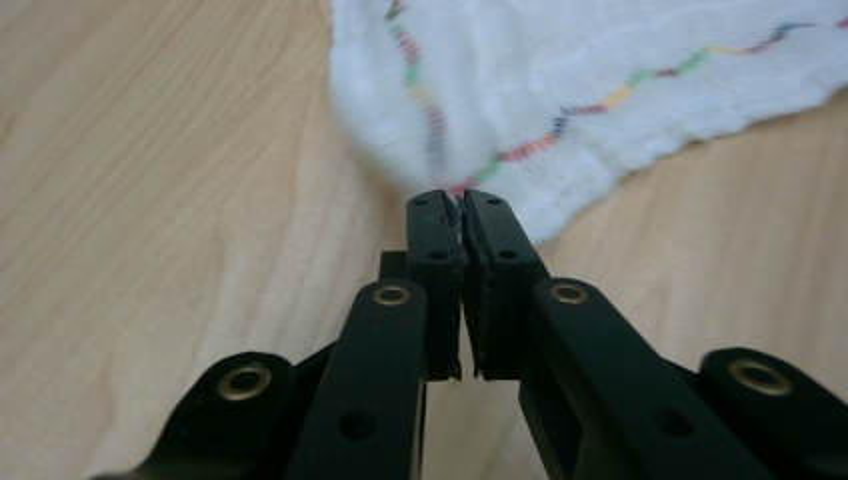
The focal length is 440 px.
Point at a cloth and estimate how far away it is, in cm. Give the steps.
Pixel: (517, 99)
Edge pixels: (341, 121), (753, 121)
Span in the image = 753 - 341 = 412 px
Physical span ~ 14.5 cm
Distance from the camera = focal length * physical span / span in the image = 440 * 14.5 / 412 = 15.5 cm
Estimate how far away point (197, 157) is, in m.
0.153
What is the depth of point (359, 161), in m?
0.150
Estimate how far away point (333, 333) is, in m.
0.128
